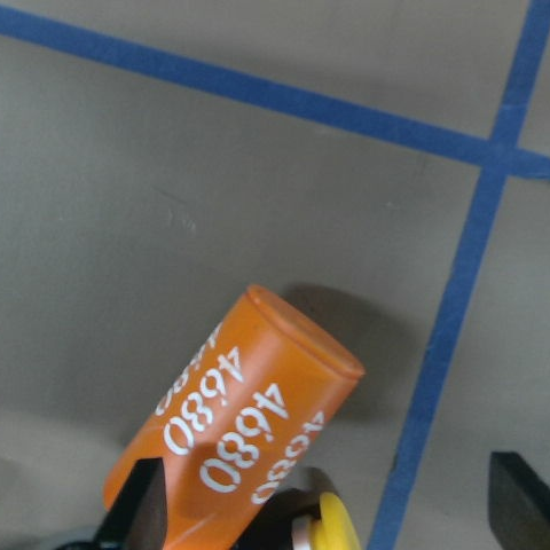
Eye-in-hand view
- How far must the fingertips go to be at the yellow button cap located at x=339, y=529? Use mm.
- 33 millimeters
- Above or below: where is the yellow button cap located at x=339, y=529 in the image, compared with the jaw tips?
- below
